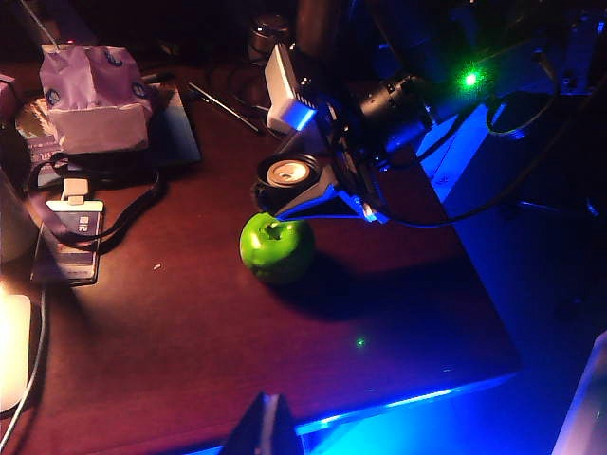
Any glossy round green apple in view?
Yes
